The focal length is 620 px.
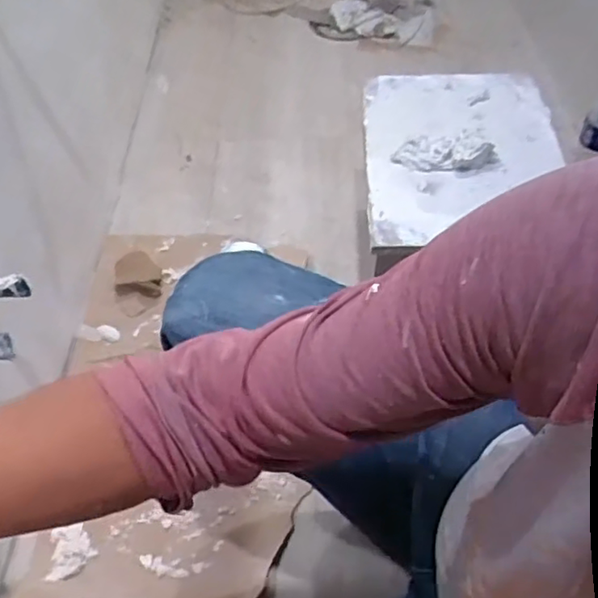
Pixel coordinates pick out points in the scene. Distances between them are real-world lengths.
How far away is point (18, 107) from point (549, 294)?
841 mm

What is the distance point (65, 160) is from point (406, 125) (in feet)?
1.852

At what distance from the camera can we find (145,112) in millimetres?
1432

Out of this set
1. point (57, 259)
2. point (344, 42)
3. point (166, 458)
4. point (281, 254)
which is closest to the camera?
point (166, 458)

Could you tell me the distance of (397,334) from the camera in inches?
11.86

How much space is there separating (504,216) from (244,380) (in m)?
0.160

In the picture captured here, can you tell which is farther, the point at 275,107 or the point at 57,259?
the point at 275,107

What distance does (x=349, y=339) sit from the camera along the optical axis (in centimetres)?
31.7

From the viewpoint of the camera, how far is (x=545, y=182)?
0.939ft

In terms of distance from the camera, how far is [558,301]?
256 millimetres

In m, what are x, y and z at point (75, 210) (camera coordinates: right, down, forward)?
(-0.380, -0.150, 1.046)

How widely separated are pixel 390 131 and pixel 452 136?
3.59 inches

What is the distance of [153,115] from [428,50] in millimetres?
732

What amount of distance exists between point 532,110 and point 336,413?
81.3 centimetres

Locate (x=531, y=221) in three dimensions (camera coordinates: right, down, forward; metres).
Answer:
(0.102, -0.034, 0.269)

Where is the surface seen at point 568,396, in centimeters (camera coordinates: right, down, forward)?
(11.6, 4.2, 26.5)

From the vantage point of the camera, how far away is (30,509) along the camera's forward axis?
329 millimetres

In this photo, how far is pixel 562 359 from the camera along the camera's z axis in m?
0.263

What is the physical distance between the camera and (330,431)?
330 millimetres

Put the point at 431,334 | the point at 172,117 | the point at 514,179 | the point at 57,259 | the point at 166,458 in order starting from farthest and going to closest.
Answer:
the point at 172,117 > the point at 57,259 > the point at 514,179 > the point at 166,458 > the point at 431,334

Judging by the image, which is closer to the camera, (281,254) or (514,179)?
(514,179)

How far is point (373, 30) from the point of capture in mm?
1678

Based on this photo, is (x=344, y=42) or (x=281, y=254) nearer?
(x=281, y=254)
